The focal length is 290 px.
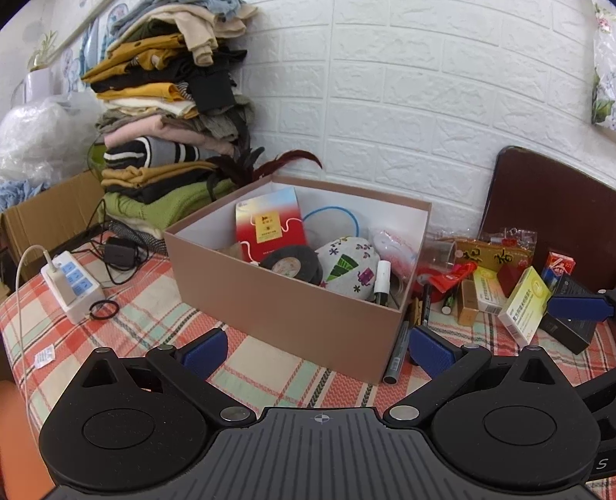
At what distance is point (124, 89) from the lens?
389 millimetres

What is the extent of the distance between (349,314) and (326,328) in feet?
0.120

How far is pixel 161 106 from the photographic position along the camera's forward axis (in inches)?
15.22

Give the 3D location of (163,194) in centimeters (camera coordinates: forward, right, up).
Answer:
(44.4, -27.5, 11.7)

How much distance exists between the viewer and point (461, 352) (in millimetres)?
96

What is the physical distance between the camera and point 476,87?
363 millimetres

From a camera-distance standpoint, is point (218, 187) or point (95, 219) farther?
point (95, 219)

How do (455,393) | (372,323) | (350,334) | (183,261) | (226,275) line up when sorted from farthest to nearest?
1. (183,261)
2. (226,275)
3. (350,334)
4. (372,323)
5. (455,393)

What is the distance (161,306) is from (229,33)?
50.7cm

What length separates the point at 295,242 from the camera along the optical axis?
1.297ft

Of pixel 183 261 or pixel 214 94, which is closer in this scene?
pixel 183 261

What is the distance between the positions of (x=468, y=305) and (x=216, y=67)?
0.569 meters

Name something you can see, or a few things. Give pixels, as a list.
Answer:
- white power strip (71,281)

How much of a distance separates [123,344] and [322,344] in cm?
26.6

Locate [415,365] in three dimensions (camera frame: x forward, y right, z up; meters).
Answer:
(0.320, 0.116, -0.127)

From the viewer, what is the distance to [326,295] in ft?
0.822

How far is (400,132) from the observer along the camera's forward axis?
458 mm

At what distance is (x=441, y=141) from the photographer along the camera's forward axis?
1.432 feet
